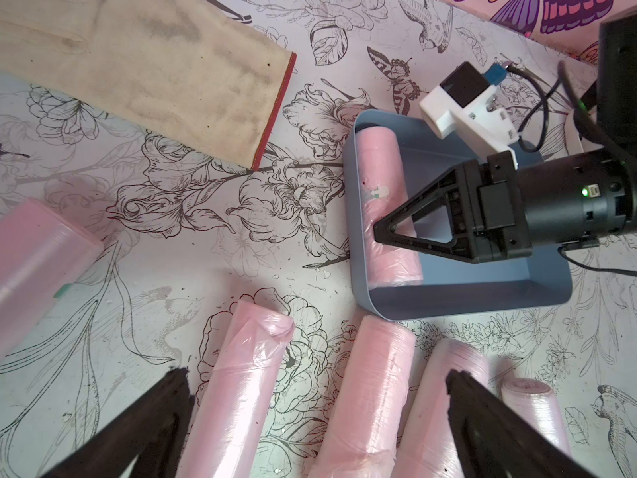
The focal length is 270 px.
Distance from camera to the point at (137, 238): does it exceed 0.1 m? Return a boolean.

true

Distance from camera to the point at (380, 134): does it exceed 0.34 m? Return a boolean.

false

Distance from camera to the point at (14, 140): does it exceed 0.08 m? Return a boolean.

true

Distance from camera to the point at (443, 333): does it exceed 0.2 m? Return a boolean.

true

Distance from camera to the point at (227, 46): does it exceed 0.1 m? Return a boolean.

true

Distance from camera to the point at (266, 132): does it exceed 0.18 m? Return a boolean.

true

